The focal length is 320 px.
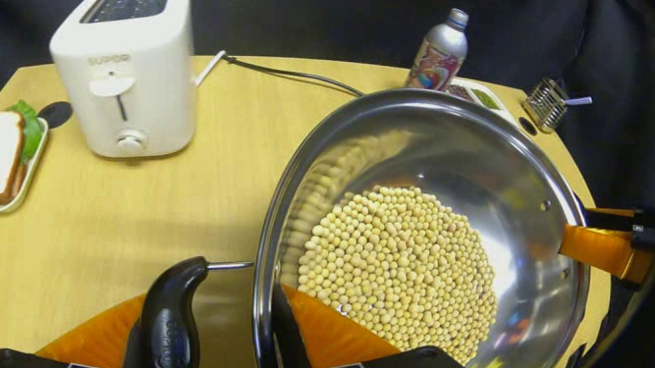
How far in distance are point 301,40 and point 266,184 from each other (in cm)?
37.0

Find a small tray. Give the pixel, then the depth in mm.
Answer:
(16,200), 185 mm

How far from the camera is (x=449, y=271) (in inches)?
8.28

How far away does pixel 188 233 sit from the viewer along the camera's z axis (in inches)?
9.98

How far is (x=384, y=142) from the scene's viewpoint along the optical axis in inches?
7.90

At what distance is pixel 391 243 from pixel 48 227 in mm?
294

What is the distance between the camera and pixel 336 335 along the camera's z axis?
9.9cm

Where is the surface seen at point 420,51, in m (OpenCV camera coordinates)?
(0.142, -0.196, 0.388)

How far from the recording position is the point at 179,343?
0.292ft

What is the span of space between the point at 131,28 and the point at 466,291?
0.337 meters

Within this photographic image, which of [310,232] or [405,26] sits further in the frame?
[405,26]

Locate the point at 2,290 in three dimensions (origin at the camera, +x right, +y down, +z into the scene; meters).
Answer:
(-0.267, 0.122, 0.147)

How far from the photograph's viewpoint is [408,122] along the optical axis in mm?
193

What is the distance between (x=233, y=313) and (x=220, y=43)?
487 millimetres

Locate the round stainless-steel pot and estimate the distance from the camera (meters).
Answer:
(434, 236), 0.221 meters

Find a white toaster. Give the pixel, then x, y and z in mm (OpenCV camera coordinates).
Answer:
(125, 69), at (-146, -99, 183)

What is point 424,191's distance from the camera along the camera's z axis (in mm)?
239

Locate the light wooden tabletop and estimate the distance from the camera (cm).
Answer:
(71,236), 20.7 cm

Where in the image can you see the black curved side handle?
(174, 339)

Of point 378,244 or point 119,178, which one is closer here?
point 378,244

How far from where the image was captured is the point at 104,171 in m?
0.256
